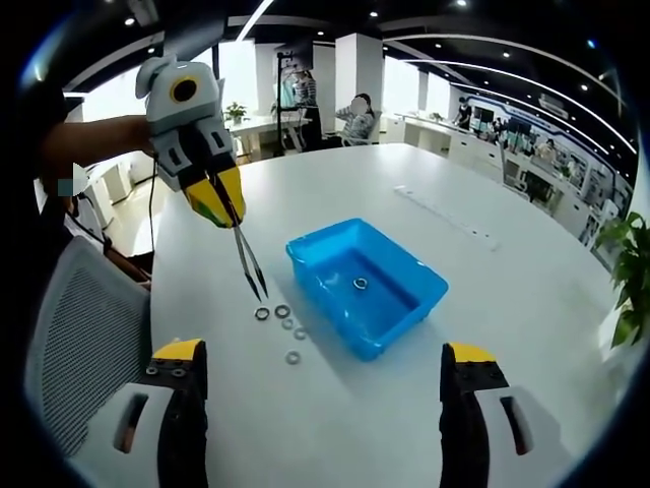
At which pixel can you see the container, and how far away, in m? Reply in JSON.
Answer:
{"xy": [335, 266], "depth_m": 0.303}

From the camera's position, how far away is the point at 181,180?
0.141m

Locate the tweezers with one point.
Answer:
(246, 259)

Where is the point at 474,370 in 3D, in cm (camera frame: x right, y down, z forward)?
(6.7, 5.5, 6.8)

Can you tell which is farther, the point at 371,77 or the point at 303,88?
the point at 371,77

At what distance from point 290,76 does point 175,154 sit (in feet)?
6.391

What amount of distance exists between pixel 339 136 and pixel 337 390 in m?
2.330

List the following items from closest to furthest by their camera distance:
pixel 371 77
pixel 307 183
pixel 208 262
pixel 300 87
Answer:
pixel 208 262 → pixel 307 183 → pixel 300 87 → pixel 371 77

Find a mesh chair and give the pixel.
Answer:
(82,337)

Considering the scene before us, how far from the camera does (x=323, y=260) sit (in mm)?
306

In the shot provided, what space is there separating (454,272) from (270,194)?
0.424m

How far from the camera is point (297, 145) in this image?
88.11 inches

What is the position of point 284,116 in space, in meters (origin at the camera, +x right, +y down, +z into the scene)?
(-0.423, -1.352, 1.870)

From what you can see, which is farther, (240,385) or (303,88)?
(303,88)

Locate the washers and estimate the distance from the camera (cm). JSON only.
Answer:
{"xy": [282, 312], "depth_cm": 24.5}

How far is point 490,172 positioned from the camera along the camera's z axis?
175.9 cm

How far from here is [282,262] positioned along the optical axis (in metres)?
0.312

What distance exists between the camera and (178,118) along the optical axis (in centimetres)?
13.8

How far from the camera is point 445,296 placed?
0.259 m

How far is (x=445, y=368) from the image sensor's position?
8.5 centimetres

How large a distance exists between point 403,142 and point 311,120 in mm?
1481
